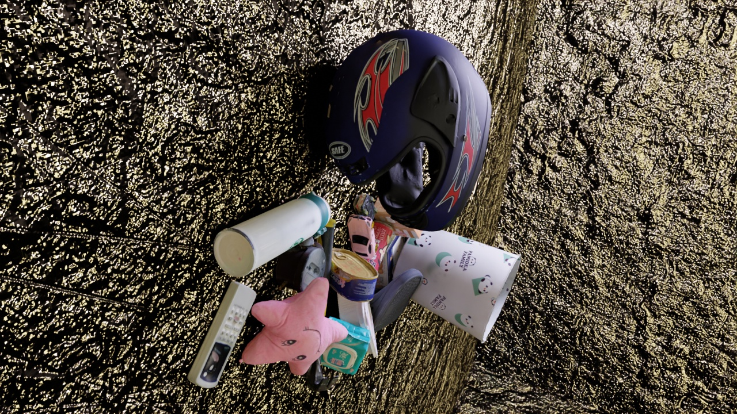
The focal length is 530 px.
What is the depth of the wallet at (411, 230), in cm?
131.9
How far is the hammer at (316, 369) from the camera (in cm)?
96.3
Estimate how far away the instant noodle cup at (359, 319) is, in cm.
112.0
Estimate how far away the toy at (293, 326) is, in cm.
85.6
